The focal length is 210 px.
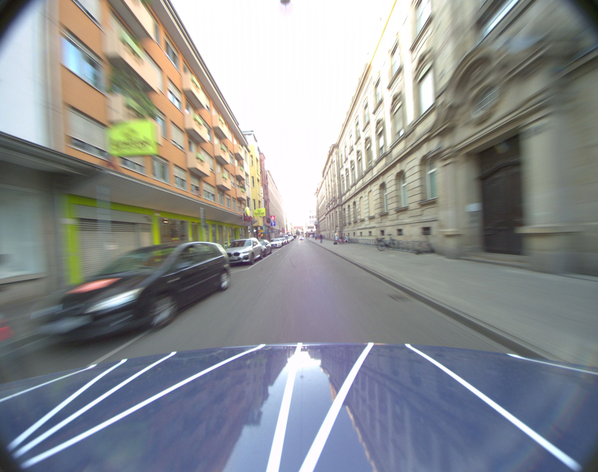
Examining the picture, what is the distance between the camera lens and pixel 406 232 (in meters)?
14.6

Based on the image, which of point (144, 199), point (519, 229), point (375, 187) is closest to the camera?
point (519, 229)

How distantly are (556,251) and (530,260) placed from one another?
56 cm

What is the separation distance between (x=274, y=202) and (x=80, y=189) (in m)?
57.9

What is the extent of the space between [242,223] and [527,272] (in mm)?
24224

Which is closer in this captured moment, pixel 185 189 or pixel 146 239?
pixel 146 239

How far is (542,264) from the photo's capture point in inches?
218

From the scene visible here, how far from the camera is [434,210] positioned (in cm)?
1189

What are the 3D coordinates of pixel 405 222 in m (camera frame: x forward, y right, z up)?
(15.04, 7.50, 1.16)

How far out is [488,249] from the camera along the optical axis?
27.0ft

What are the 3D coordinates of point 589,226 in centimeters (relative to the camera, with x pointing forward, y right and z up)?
(505, 696, 29)

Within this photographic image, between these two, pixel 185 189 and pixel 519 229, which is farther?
pixel 185 189

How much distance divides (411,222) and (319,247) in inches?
578

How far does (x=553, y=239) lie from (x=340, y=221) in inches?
1277

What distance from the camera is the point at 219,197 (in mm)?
20854

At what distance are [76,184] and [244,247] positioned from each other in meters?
9.50

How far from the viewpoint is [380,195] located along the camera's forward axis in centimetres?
1979

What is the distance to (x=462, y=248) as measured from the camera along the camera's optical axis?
8.71 metres

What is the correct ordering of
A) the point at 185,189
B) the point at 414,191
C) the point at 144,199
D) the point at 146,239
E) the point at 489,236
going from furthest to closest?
the point at 185,189 → the point at 414,191 → the point at 146,239 → the point at 144,199 → the point at 489,236

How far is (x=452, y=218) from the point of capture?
8.94 meters

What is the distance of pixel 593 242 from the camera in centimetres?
494

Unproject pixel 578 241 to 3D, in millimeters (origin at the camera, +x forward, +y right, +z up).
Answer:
(5225, 6915, -70)
